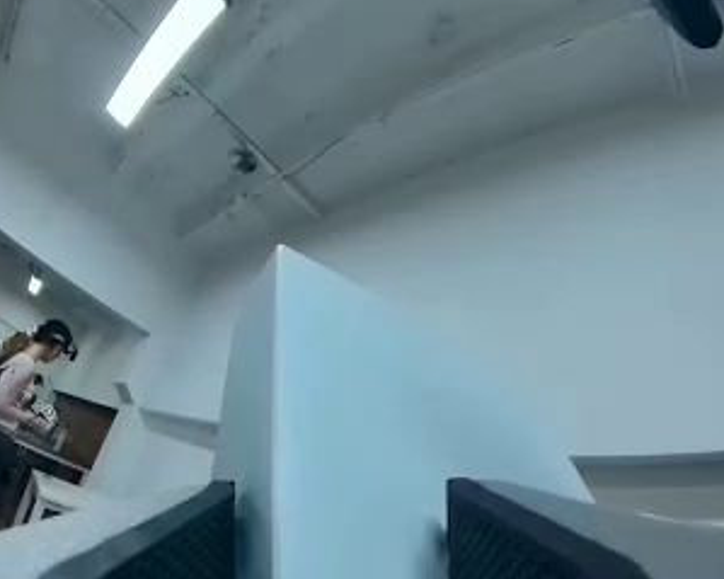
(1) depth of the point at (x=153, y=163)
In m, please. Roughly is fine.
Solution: 2.81 metres
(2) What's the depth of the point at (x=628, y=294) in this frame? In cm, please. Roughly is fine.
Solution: 102 centimetres
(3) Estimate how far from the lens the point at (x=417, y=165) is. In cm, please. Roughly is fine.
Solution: 208 centimetres
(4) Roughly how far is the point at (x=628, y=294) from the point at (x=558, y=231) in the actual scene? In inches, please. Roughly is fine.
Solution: 15 inches
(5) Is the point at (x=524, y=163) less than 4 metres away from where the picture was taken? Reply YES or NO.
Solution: YES
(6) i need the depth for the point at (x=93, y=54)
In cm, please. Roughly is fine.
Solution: 212 centimetres
